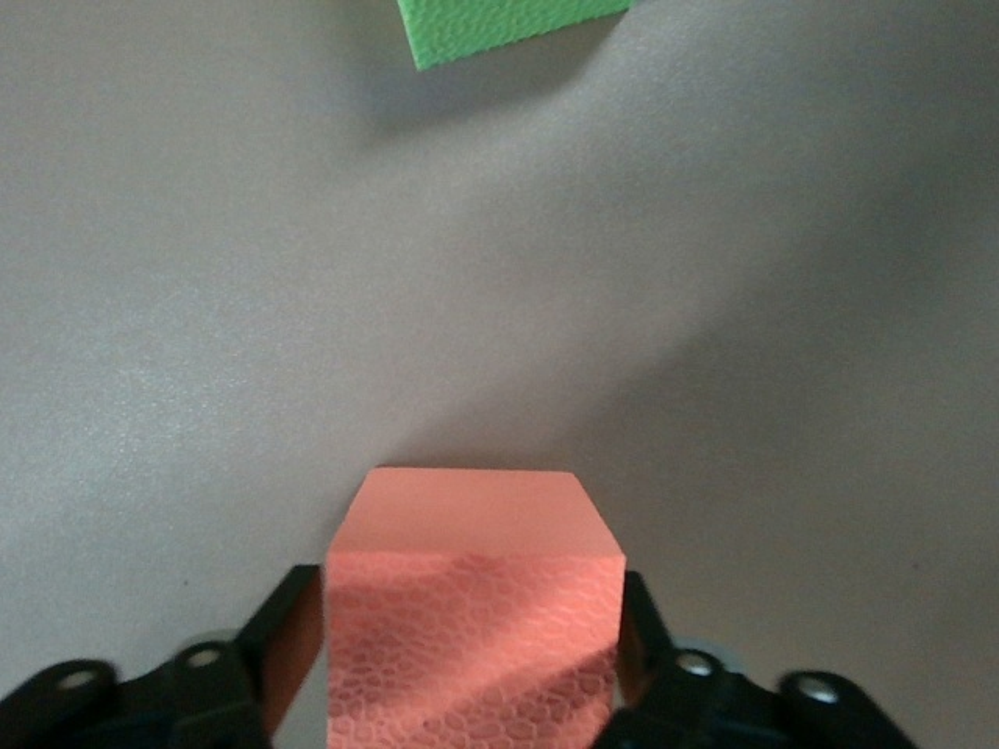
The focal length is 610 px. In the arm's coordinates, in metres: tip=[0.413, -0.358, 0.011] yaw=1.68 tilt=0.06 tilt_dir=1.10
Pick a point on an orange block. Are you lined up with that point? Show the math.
Orange block: pixel (469, 609)
Where the gripper would land: (466, 609)
Error right in the picture ~ 0.002 m
Error up in the picture ~ 0.024 m
Picture right, in the arm's axes = (cos(yaw), sin(yaw)) = (cos(1.68), sin(1.68)) = (-0.109, 0.994)
Picture up, in the arm's axes = (-sin(yaw), cos(yaw)) = (-0.994, -0.109)
Move = error right * picture right + error up * picture up = 0.002 * (-0.109, 0.994) + 0.024 * (-0.994, -0.109) = (-0.024, -0.001) m
Goal = tip + move = (0.413, -0.358) + (-0.024, -0.001) = (0.389, -0.359) m
Distance to move = sqrt((-0.024)**2 + (-0.001)**2) = 0.024 m
Lined up (within 0.02 m)? 0.024 >= 0.02, so no
